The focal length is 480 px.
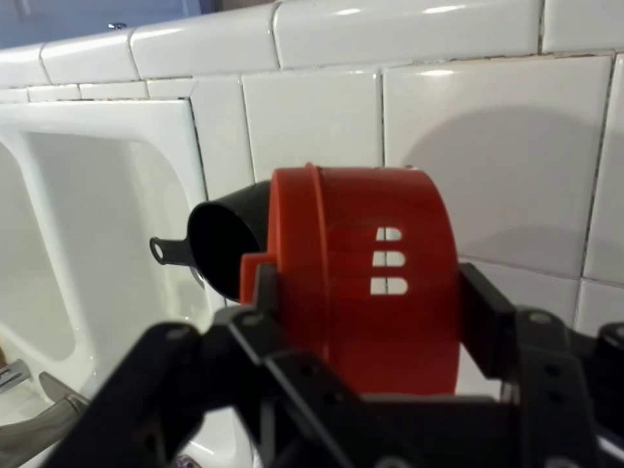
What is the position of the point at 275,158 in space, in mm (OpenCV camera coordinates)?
(-28, -57, 356)

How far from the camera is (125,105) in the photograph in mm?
432

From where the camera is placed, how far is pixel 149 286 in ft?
2.802

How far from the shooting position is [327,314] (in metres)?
0.153

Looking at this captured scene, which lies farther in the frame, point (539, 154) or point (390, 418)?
point (539, 154)

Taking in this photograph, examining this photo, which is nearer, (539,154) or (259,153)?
(539,154)

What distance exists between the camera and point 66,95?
1.584 feet

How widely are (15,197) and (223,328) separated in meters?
0.944

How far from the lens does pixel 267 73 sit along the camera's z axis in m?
0.332

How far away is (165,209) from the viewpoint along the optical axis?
79.7 cm

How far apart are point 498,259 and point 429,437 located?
21.8 cm

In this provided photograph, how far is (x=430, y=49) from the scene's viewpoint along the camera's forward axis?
0.264 m

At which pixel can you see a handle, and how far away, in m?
(178, 252), 0.367 m

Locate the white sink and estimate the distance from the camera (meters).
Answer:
(41, 214), 0.693 meters

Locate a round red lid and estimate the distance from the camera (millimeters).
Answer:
[375,338], 155 millimeters

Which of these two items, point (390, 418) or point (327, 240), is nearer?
point (390, 418)

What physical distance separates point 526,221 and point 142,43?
1.063 feet

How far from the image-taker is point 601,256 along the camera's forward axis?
0.254 metres

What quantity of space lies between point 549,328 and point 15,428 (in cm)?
80.2

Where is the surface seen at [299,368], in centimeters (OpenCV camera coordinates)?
(-0.3, 2.7, 9.5)
